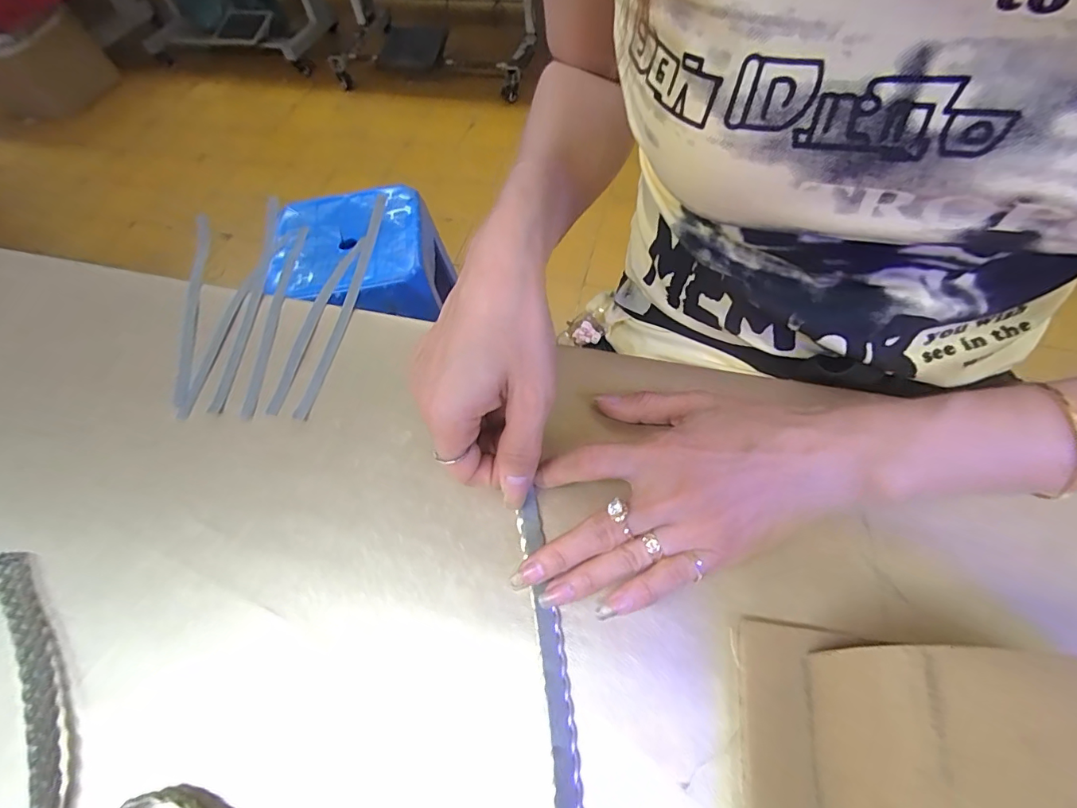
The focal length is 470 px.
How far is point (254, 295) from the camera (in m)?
0.34
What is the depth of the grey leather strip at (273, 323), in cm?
33.5
